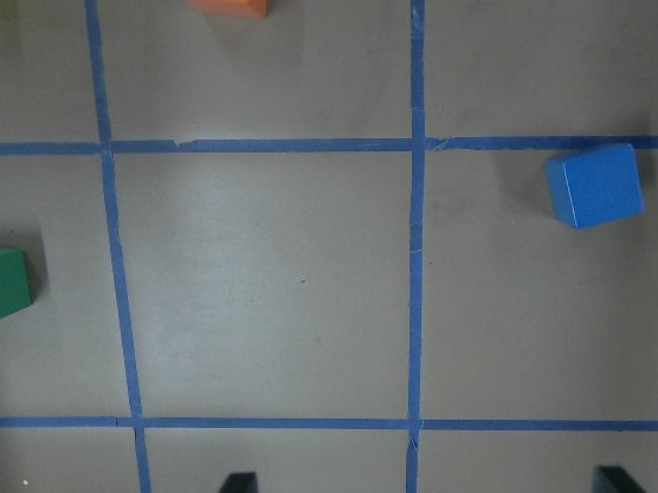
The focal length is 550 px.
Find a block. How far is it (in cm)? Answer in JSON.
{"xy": [595, 188], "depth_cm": 38.1}
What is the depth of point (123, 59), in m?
0.417
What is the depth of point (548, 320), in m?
0.460
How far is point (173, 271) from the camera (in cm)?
45.6
